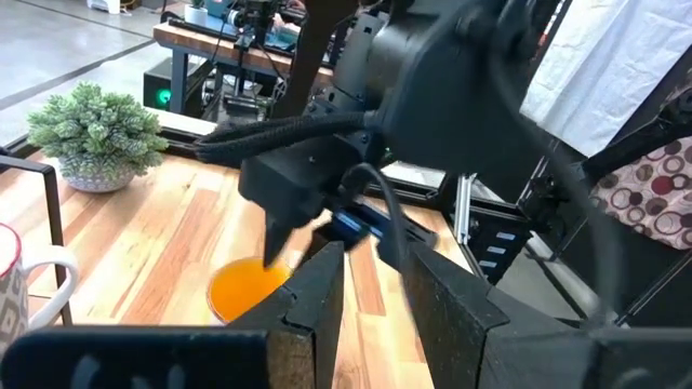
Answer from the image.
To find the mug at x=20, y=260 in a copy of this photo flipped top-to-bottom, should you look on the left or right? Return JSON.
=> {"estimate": "left"}
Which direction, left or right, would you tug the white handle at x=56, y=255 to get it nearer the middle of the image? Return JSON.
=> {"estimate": "right"}
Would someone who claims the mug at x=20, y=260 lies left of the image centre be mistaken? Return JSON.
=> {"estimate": "no"}
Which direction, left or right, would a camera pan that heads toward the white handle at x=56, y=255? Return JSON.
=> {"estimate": "left"}
